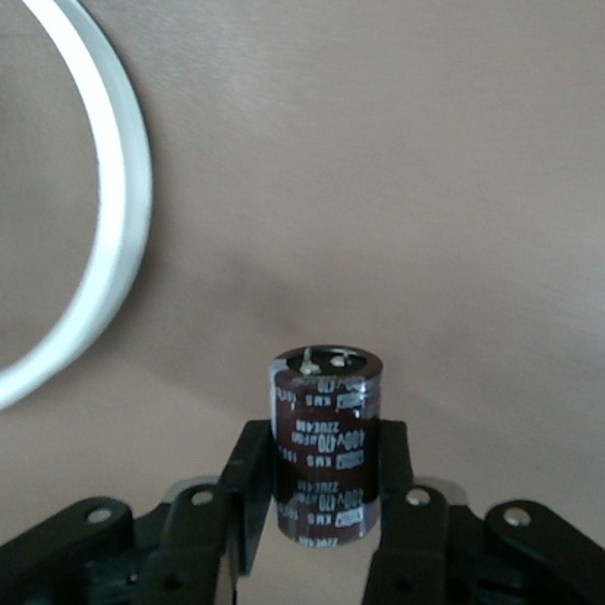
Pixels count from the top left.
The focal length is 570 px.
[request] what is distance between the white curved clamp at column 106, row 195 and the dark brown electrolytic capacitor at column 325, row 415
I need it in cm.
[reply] roughly 9 cm
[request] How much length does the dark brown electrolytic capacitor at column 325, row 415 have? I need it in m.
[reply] I'd guess 0.05 m.
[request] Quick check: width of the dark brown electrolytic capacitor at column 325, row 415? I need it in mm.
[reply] About 27 mm, judging by the image.
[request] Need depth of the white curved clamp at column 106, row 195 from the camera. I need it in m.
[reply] It's 0.17 m away.
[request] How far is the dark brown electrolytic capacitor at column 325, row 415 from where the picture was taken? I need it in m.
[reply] I'd say 0.14 m.
